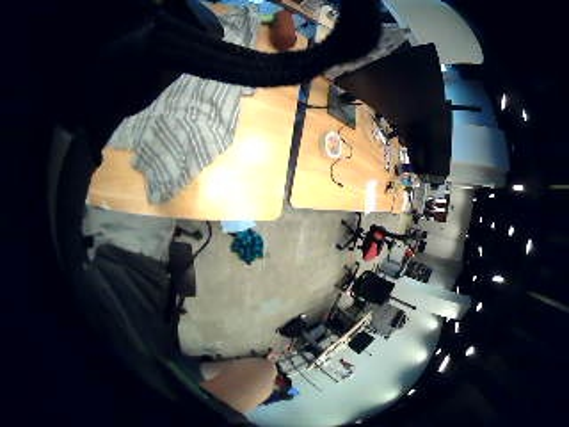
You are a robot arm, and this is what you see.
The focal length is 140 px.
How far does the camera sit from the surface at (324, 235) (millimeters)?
1928
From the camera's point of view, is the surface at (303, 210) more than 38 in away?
Yes
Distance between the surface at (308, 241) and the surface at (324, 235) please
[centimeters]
30.2
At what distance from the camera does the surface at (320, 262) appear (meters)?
1.929
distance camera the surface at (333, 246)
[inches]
80.6
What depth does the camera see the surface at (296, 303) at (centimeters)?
174.4
